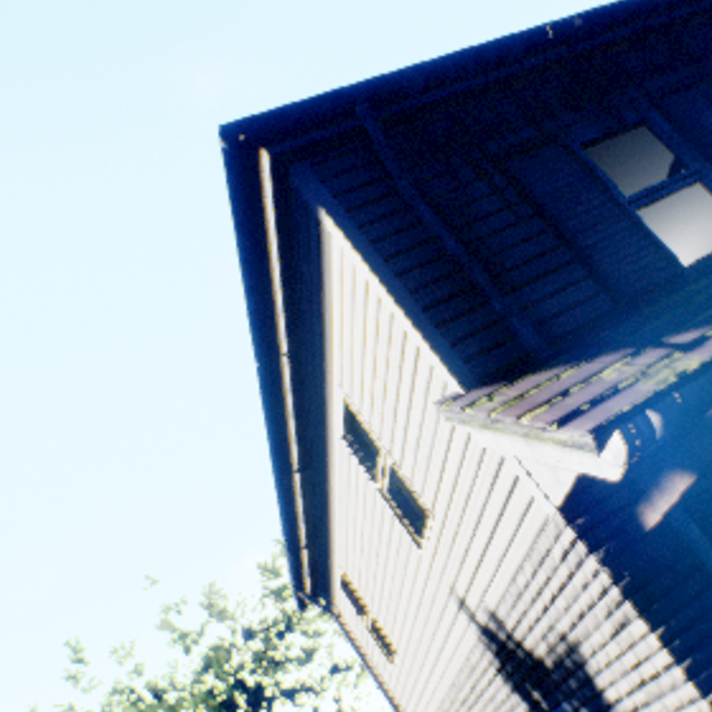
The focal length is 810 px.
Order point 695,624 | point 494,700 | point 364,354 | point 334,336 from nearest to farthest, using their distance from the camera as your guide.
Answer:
1. point 695,624
2. point 364,354
3. point 334,336
4. point 494,700

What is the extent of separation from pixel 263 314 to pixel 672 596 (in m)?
4.42

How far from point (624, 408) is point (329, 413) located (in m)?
5.01

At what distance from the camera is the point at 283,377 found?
340 inches

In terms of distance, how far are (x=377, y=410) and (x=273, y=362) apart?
4.99 ft

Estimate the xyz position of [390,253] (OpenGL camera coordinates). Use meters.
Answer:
(0.28, 0.72, -5.99)

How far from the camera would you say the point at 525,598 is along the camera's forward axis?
602cm

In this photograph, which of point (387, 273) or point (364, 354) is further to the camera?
point (364, 354)

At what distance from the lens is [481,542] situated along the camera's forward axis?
6.33 meters

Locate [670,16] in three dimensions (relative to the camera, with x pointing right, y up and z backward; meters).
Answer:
(2.93, 3.15, -7.47)

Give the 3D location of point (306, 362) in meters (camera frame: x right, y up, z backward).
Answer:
(-0.44, -0.09, -8.50)

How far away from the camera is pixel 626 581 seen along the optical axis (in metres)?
4.63

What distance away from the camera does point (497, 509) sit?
575cm

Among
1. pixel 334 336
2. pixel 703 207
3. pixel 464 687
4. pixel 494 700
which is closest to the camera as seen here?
pixel 334 336

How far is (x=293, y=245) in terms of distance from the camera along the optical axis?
280 inches

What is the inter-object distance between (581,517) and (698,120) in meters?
4.02

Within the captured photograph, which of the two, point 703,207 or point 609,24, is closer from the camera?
point 609,24

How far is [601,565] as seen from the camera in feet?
15.4

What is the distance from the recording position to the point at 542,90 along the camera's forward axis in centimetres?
705

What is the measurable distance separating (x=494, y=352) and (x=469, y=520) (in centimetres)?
156

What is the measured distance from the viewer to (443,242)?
5941mm

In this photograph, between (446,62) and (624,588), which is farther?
(446,62)

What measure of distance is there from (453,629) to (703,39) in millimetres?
6325
